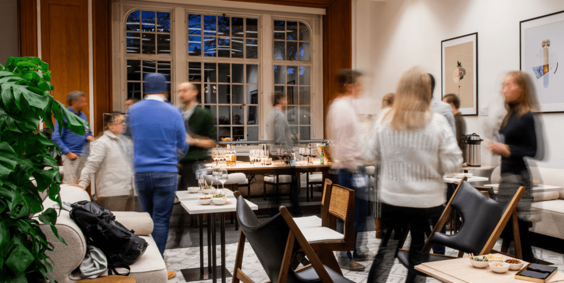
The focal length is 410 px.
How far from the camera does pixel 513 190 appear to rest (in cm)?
290

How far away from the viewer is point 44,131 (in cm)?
191

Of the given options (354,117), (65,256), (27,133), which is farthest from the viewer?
(354,117)

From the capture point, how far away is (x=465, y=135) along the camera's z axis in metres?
5.25

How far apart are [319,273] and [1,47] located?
253 inches

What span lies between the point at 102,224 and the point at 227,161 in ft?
10.4

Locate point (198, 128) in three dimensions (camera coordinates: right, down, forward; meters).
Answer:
(-0.76, -0.12, 3.72)

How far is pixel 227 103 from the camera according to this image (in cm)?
829

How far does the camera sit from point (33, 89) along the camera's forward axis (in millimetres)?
1619

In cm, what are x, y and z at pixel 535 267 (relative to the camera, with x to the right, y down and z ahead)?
(109, 54, 175)

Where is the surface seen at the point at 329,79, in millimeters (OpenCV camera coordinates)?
(959, -1268, 8328)

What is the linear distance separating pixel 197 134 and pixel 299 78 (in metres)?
5.22

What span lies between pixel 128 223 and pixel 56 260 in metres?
1.03

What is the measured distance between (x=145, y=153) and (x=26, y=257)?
1437 mm

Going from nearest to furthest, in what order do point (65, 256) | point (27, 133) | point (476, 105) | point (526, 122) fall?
point (27, 133) → point (65, 256) → point (526, 122) → point (476, 105)

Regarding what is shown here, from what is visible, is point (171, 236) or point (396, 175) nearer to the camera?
point (396, 175)

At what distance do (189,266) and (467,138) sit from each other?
12.6ft

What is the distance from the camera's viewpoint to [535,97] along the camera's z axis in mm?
2947

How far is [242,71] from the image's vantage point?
27.4 feet

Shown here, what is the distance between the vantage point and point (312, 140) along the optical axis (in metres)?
6.91

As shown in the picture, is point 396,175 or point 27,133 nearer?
point 27,133

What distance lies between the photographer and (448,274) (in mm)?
1729

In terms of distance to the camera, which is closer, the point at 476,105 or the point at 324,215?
the point at 324,215
